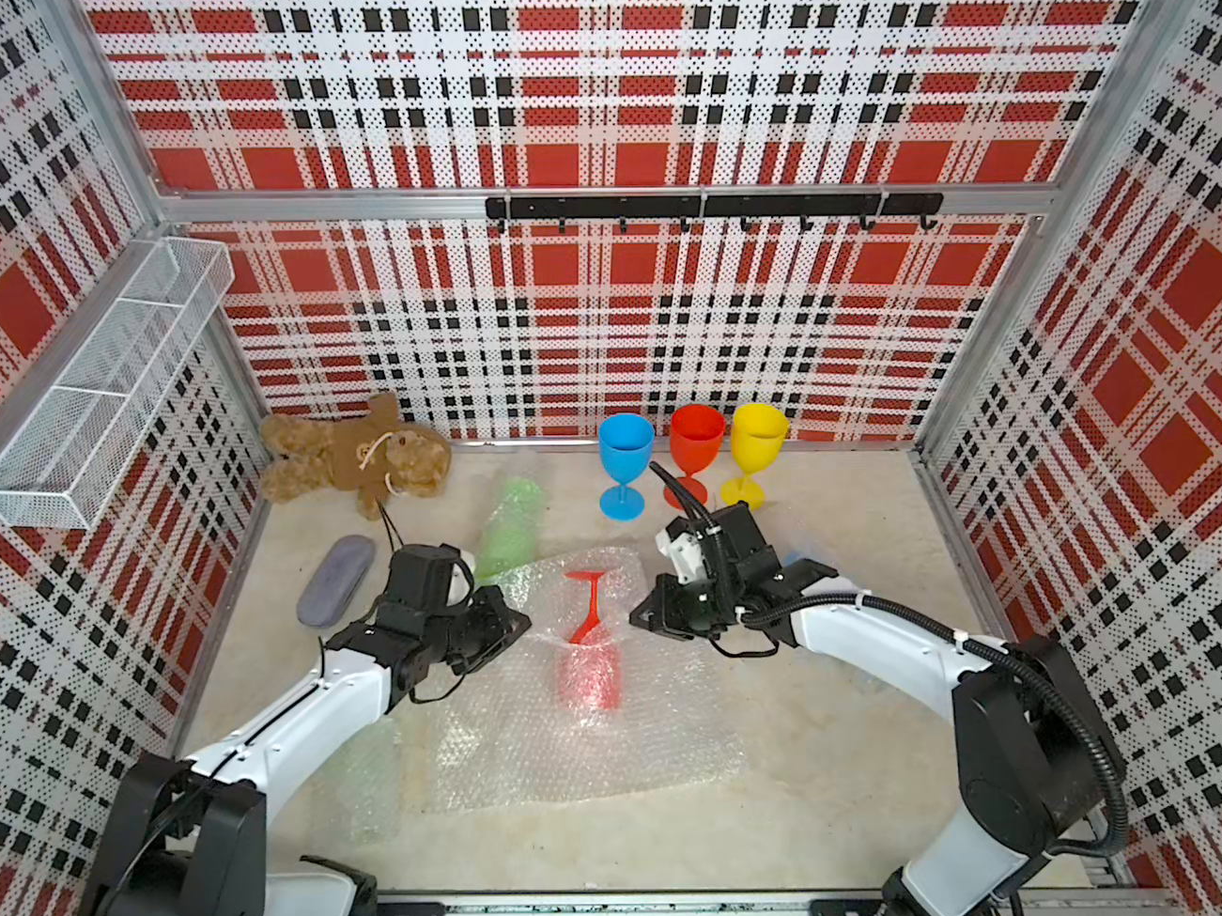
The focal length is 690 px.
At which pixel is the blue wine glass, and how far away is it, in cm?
(622, 503), 114.6 cm
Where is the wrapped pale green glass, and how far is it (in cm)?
(367, 776), 78.7 cm
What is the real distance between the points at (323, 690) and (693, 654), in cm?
53.3
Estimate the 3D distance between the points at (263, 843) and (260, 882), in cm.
3.0
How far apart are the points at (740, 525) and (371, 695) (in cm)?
39.6
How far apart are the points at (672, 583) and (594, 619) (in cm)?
12.8
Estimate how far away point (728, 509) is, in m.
0.739
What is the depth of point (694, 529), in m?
0.745
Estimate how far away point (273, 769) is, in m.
0.470
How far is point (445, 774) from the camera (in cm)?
83.5
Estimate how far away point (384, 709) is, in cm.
61.4
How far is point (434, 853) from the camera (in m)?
0.813
